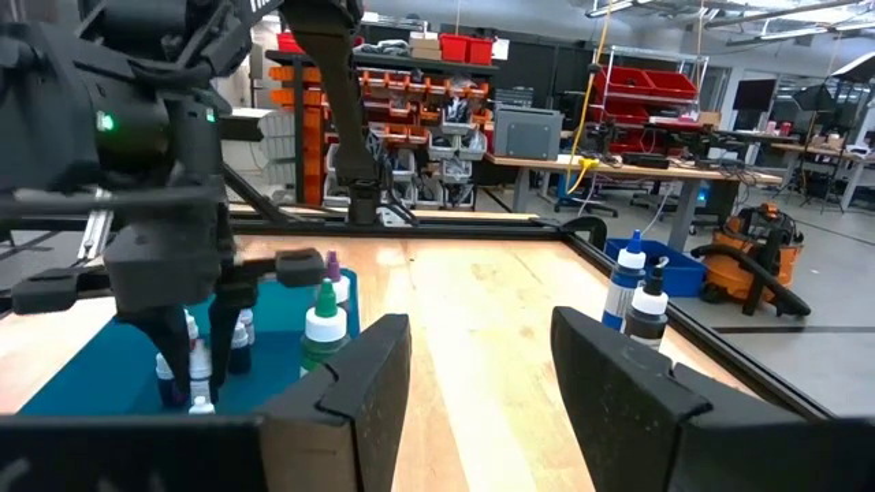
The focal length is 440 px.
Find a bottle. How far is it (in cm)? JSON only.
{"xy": [326, 336], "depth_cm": 29.3}
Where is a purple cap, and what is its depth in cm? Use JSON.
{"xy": [332, 274], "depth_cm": 32.5}
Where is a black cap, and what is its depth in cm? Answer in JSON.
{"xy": [654, 280], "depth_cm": 38.3}
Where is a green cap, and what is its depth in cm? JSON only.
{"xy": [326, 301], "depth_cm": 29.5}
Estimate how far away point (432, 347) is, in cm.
45.0
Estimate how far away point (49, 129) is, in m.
0.198
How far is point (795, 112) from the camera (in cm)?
394.3
